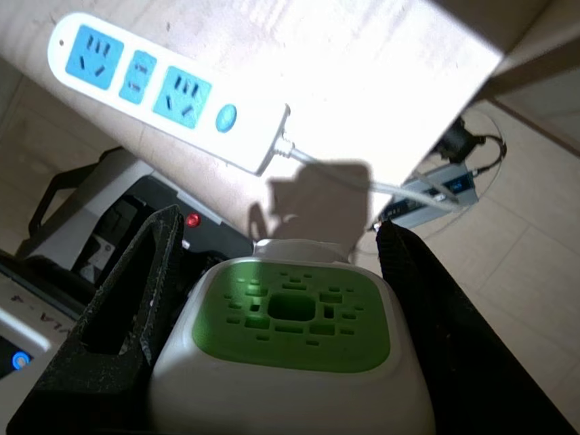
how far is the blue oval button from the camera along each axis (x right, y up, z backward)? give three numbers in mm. [-11, 91, -308]
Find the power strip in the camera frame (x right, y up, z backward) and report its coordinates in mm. [-75, 117, -305]
